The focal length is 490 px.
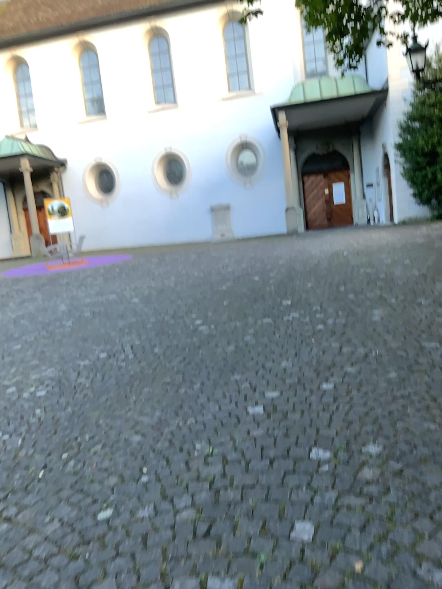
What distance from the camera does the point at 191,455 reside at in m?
2.66

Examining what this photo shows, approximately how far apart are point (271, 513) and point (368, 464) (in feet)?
1.82

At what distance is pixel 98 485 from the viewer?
248cm

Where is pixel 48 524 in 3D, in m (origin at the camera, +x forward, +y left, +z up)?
(2.20, 0.77, -1.06)

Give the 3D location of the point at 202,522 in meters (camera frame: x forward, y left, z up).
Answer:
(2.07, 0.07, -0.98)

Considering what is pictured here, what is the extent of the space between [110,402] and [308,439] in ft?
5.23

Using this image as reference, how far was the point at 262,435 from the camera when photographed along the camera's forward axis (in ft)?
9.15

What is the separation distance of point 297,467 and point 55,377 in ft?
8.84

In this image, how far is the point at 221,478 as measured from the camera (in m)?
2.39

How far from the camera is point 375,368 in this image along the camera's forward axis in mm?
3553

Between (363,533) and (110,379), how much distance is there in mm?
2712

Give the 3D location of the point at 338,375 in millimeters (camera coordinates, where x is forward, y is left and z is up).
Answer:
(3547, -851, -626)

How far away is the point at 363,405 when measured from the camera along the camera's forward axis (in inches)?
117

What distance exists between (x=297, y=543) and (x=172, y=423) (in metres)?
1.38

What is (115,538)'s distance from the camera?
6.69ft

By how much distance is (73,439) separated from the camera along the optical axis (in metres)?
3.06

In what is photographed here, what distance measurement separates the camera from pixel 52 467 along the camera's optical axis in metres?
2.74
